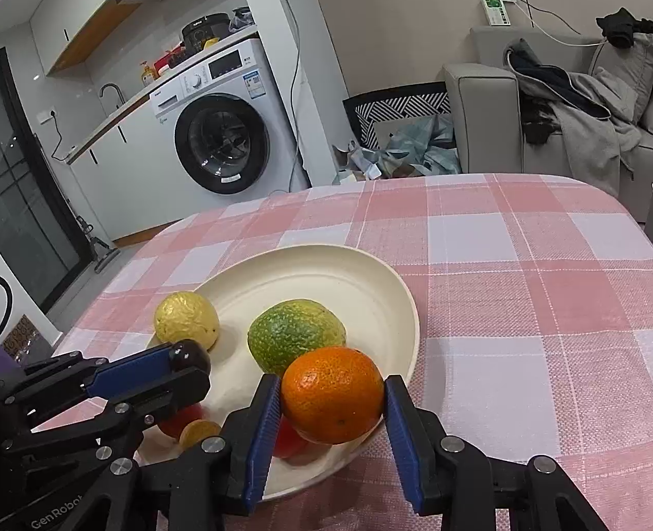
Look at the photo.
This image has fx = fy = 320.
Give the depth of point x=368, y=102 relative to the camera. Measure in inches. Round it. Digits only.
58
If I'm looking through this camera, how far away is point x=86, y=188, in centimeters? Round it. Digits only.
177
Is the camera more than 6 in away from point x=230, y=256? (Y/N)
Y.
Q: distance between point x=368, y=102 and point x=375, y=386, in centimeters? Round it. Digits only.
166
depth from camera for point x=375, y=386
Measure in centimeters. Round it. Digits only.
11
